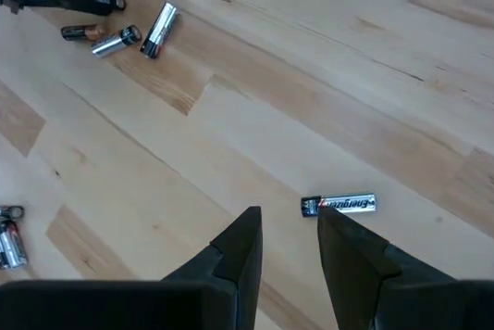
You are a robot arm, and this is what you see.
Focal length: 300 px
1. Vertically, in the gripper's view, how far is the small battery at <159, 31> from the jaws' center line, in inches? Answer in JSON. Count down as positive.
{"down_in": -3.0}
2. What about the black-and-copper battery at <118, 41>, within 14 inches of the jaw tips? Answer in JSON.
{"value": true}
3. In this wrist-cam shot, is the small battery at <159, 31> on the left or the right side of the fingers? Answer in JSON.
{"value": "left"}
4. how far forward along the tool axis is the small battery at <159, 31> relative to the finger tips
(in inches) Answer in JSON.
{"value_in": 7.6}
